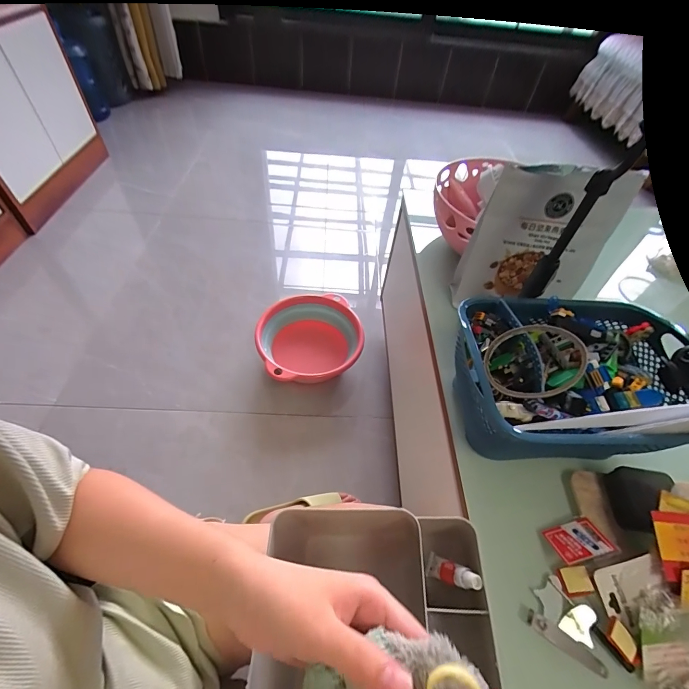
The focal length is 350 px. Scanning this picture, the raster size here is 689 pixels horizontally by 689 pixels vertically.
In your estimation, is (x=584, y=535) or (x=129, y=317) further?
(x=129, y=317)

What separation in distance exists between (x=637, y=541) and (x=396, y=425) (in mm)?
528

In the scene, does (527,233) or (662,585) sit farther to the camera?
(527,233)

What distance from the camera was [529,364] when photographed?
37.9 cm

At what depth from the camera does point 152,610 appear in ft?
1.112

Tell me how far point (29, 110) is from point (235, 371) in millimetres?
1309

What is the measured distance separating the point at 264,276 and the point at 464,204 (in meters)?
0.670

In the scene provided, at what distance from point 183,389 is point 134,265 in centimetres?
63.9

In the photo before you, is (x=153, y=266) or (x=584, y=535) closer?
(x=584, y=535)

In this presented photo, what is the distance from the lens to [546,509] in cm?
37.0

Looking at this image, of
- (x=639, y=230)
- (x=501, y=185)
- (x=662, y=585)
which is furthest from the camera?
(x=639, y=230)

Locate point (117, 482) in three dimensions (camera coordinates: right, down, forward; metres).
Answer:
(-0.195, 0.119, 0.302)

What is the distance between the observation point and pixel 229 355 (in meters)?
0.959

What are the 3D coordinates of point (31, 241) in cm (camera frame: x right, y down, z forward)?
(-111.3, -36.7, 124.7)

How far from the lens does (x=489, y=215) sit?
45.4 centimetres

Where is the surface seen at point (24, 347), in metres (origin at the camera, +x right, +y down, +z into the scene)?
(-0.844, 0.008, 0.925)

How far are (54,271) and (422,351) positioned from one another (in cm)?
128.8

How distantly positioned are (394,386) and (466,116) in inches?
74.45

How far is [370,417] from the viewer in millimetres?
873

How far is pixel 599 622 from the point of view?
306 millimetres

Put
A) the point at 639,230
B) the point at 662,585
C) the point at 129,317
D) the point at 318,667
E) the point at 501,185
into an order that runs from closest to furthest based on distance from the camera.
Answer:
the point at 318,667
the point at 662,585
the point at 501,185
the point at 639,230
the point at 129,317

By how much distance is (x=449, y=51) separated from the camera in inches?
75.23

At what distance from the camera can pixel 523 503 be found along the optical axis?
376 mm
